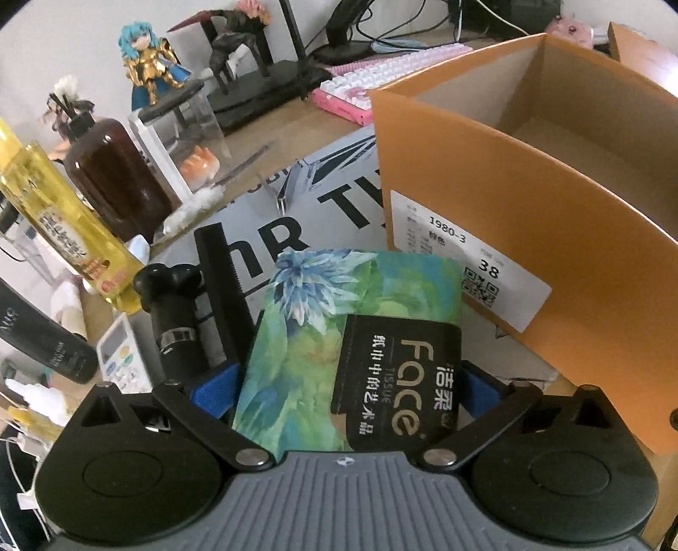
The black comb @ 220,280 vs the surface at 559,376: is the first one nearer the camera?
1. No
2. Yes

1.

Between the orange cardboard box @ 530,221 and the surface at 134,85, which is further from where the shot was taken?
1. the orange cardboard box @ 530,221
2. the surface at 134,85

2.

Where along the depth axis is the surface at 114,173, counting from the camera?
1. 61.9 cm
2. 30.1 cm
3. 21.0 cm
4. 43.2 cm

3.

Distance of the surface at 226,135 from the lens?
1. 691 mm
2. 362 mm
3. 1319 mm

2.

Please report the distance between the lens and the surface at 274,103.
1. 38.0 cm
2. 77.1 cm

1.

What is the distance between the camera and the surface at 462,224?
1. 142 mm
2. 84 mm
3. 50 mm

1.

